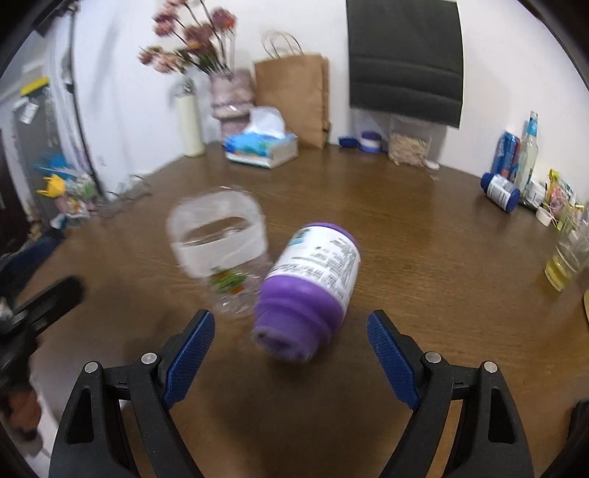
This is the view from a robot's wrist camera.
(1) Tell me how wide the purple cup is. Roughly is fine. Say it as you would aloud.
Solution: six centimetres
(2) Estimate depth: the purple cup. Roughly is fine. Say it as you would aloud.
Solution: fourteen centimetres
